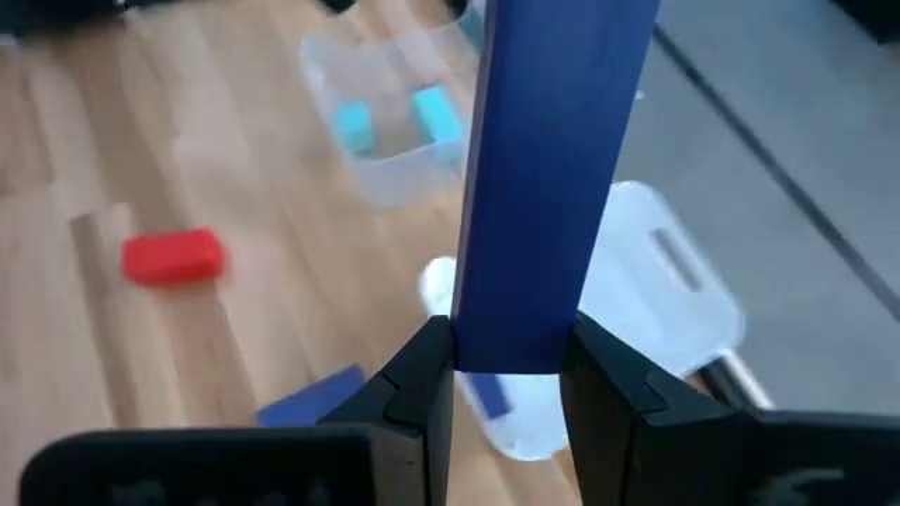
farther target (the purple-blue bar at 564,54, the blue block at 352,120):
the blue block
the blue block at 352,120 breadth:
0.032 meters
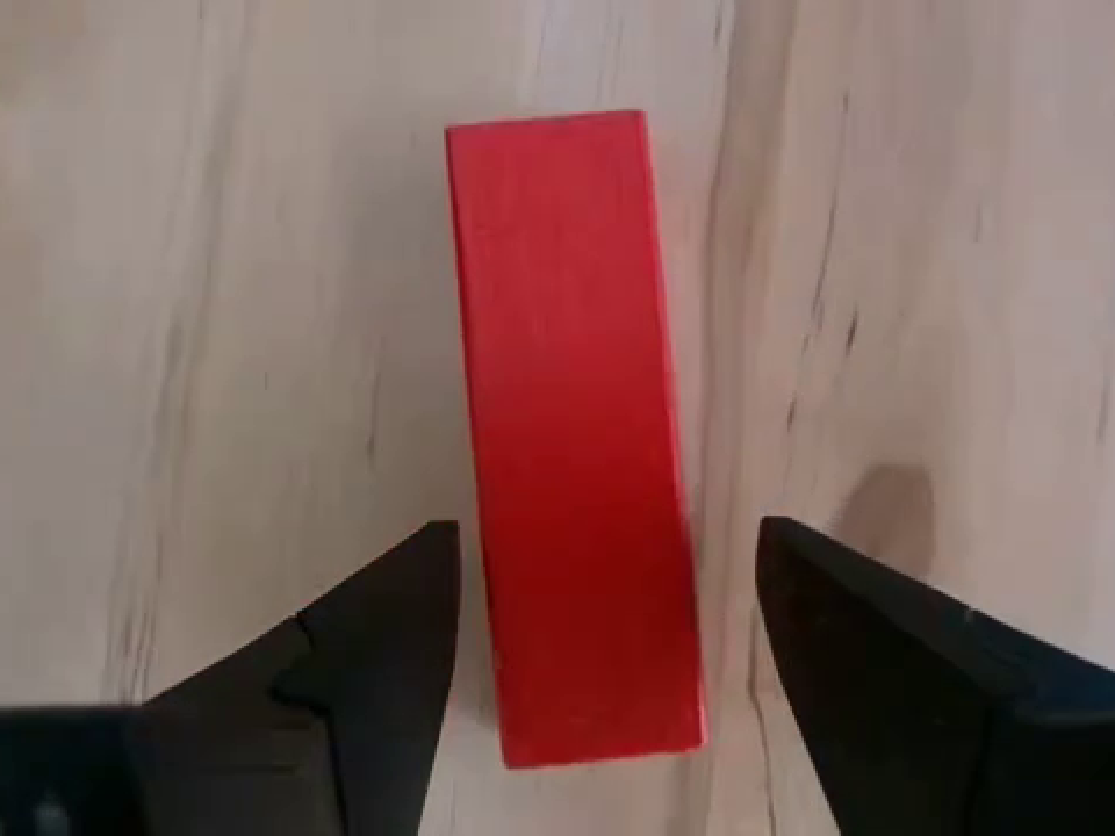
the red bar breadth:
0.026 meters
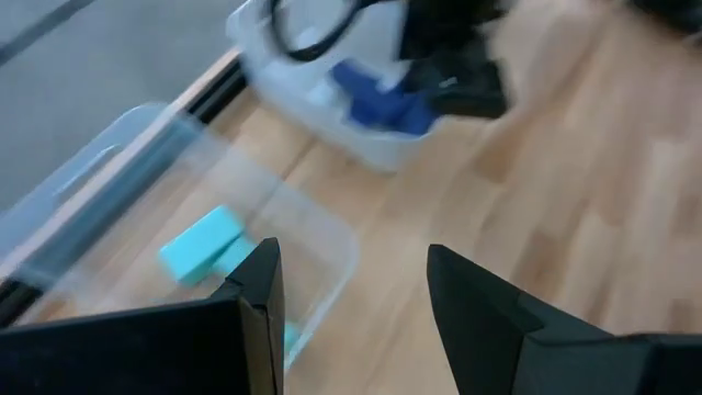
the teal block at 191,251 breadth:
0.032 meters
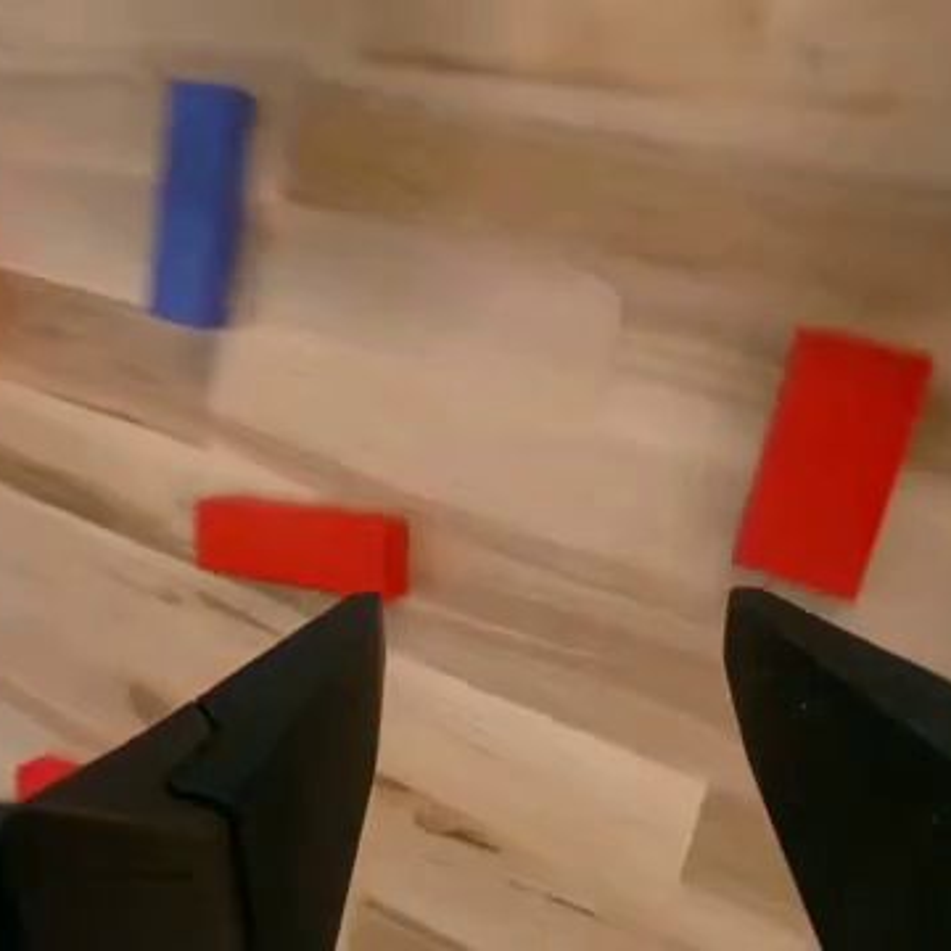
the solid red block at 328,550 breadth:
0.026 meters
